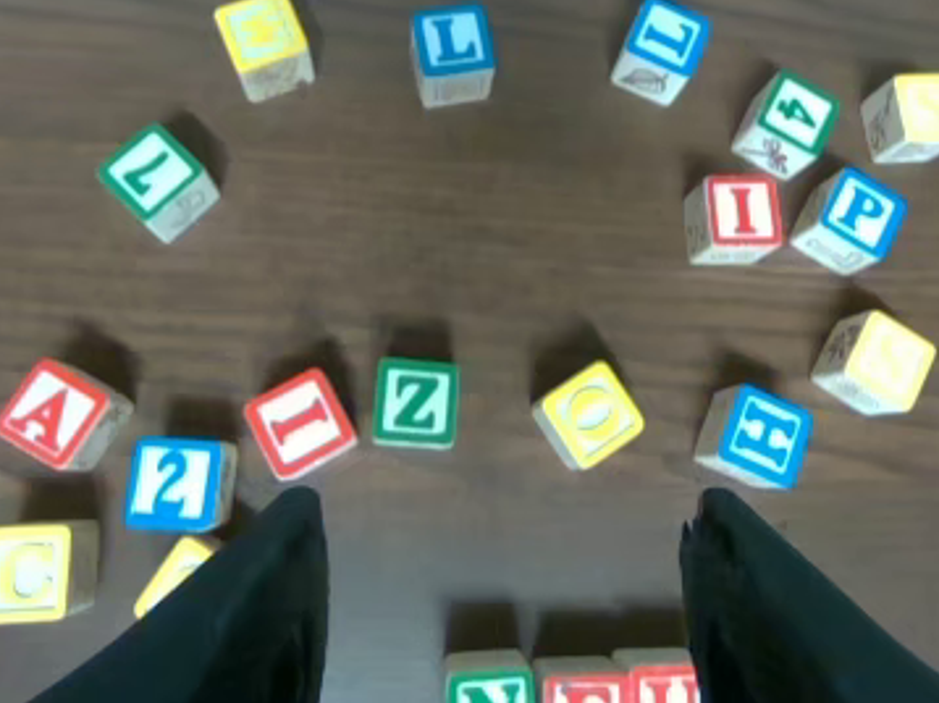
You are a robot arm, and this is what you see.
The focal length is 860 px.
In the camera image, which side of the wooden cube at pixel (35, 560) is the hand on: right or left? Answer: right
Taking the wooden cube at pixel (35, 560) as reference, does the wooden block at pixel (588, 418) lie to the right or left of it in the picture? Answer: right
If the robot picked up the wooden block at pixel (588, 418) and carried it over to the wooden cube at pixel (35, 560), would it move up or down in the image? Answer: down
